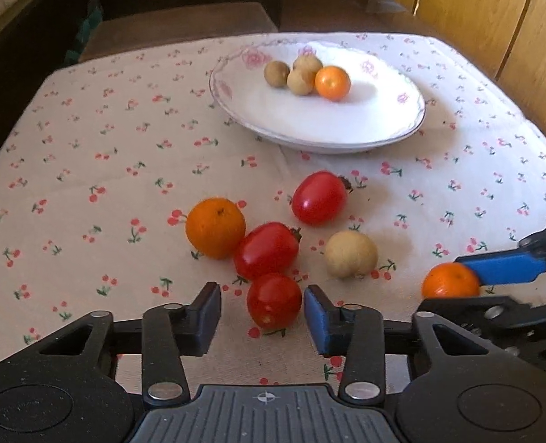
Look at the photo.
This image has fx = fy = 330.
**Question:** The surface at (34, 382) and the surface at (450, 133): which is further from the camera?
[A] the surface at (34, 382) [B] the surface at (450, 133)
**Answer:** B

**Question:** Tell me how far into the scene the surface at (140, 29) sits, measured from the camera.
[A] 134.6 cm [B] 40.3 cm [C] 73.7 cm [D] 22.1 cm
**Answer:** B

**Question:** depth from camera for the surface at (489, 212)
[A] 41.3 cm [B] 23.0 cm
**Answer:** B

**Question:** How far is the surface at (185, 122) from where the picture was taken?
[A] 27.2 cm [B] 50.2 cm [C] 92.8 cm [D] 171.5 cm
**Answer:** A

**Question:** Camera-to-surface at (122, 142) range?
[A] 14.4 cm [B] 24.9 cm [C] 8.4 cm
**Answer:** B

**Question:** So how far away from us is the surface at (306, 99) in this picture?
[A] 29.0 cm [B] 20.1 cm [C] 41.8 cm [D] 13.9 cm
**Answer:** A

